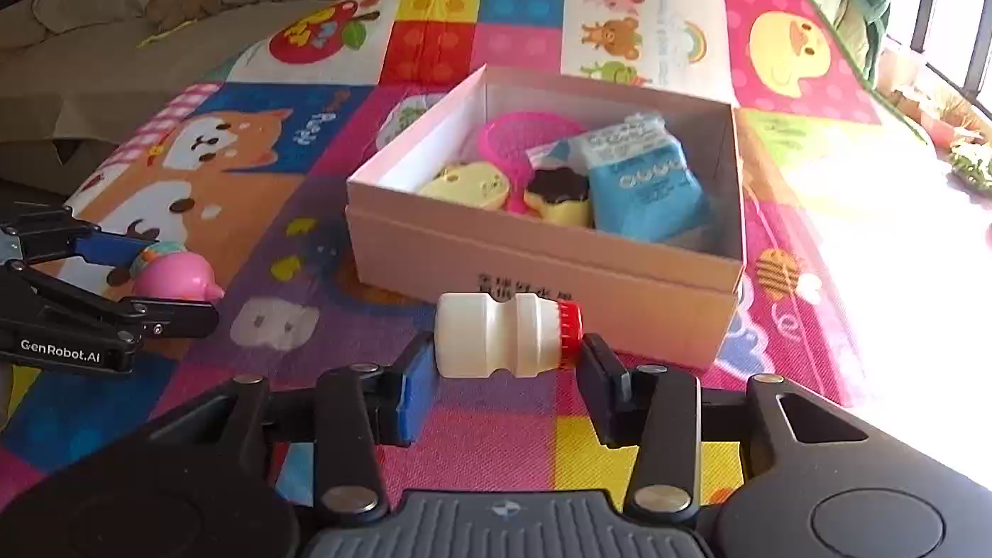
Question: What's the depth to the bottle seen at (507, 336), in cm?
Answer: About 11.9 cm from the camera.

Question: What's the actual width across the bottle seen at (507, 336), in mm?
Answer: It measures about 16 mm.

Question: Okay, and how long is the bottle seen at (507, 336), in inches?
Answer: around 1.3 in

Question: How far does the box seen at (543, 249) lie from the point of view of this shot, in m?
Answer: Roughly 0.239 m from the viewpoint.

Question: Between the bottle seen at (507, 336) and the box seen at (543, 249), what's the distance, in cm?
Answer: Approximately 12.2 cm.

